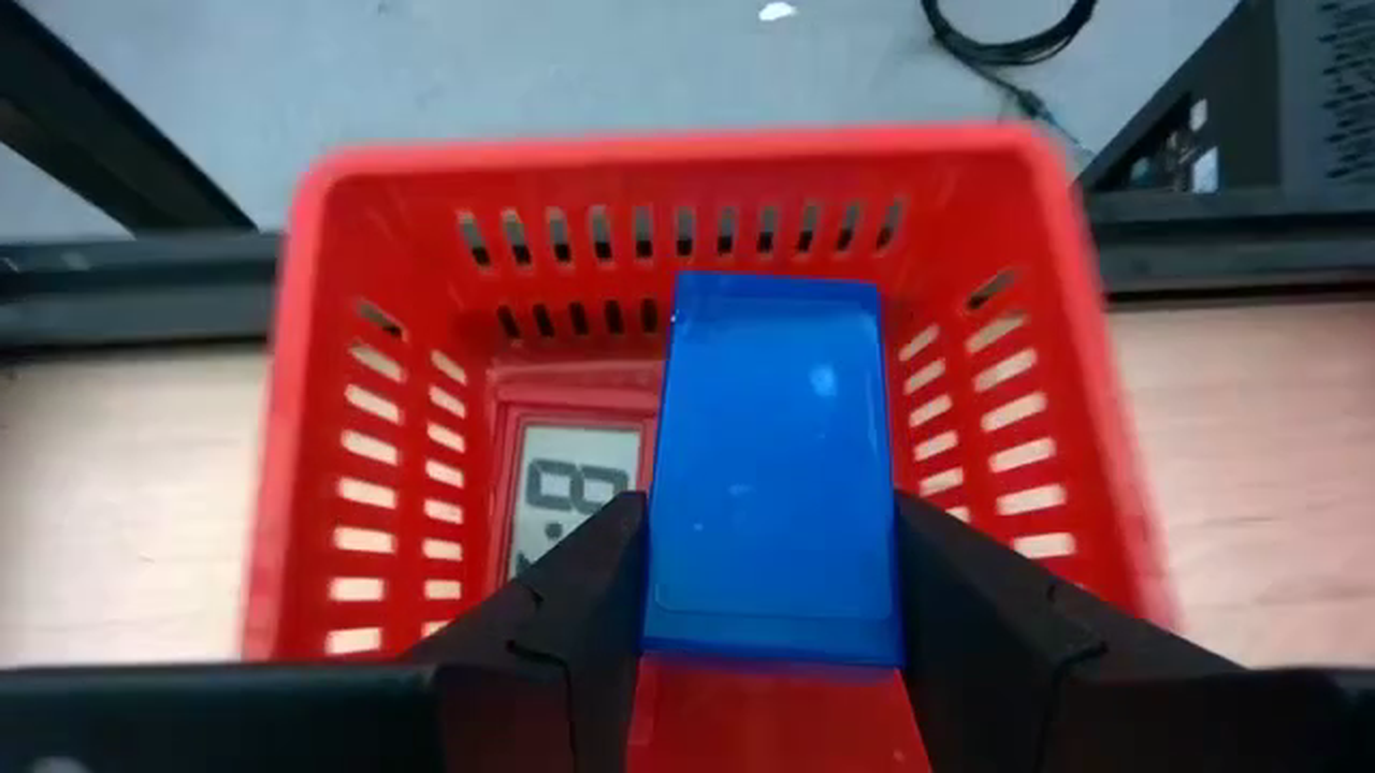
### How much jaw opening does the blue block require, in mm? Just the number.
33

